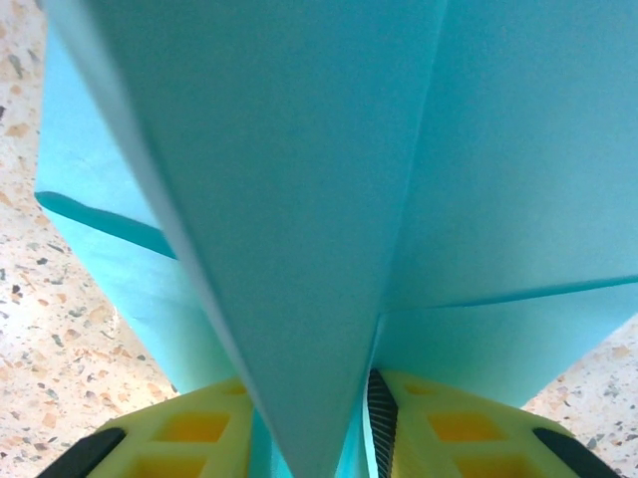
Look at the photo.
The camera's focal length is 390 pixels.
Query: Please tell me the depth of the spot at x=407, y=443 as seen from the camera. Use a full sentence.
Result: Relative to the camera, the spot at x=407, y=443 sits at a depth of 60 millimetres.
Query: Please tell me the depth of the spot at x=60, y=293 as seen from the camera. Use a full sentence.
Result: Relative to the camera, the spot at x=60, y=293 sits at a depth of 84 millimetres.
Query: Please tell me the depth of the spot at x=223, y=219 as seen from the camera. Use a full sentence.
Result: Relative to the camera, the spot at x=223, y=219 sits at a depth of 59 millimetres.
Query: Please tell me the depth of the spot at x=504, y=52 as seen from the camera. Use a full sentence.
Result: Relative to the camera, the spot at x=504, y=52 sits at a depth of 63 millimetres.
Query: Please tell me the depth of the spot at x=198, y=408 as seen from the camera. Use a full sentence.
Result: Relative to the camera, the spot at x=198, y=408 sits at a depth of 70 millimetres.
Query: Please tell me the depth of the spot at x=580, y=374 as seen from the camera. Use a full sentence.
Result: Relative to the camera, the spot at x=580, y=374 sits at a depth of 89 millimetres.
